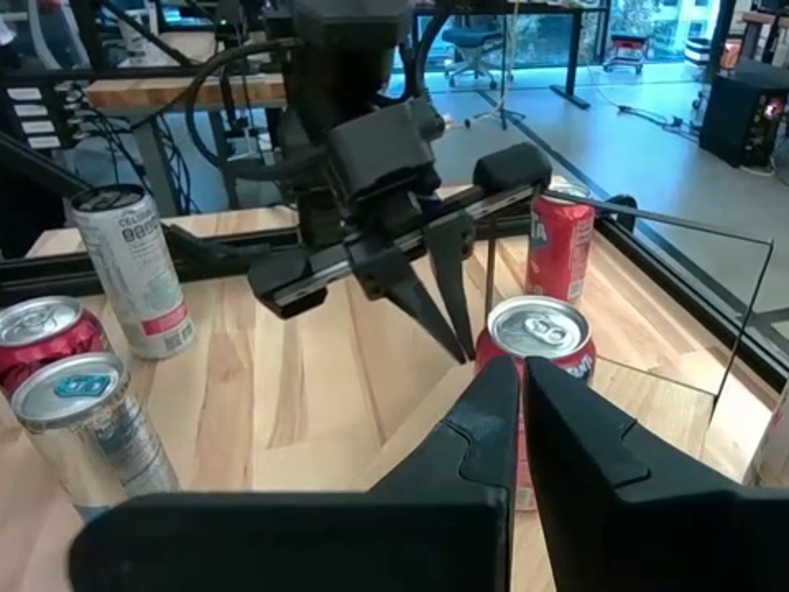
which direction should the robot hand go, and how much, to face the pale can near <81, 416> straight on
No need to be exact. Shift it 21 centimetres left and 10 centimetres down.
How far forward until the jaws are level with the pale can near <81, 416>? No need to be exact. About 14 centimetres along the axis.
